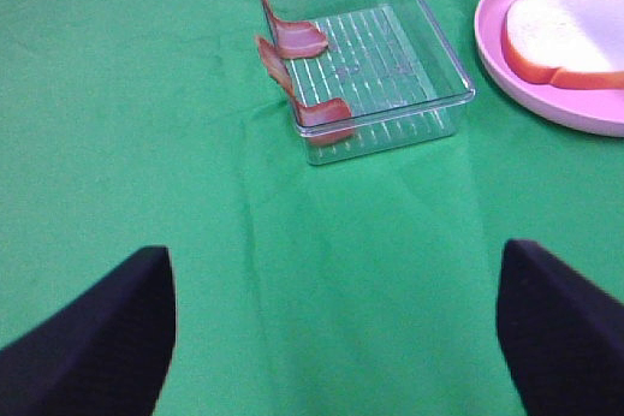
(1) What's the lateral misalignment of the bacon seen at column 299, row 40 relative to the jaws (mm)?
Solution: left 24
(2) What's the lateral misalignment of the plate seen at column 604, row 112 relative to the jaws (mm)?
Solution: right 216
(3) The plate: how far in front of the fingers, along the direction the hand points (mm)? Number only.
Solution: 334
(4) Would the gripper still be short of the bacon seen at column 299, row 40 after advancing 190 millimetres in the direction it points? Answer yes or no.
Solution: yes
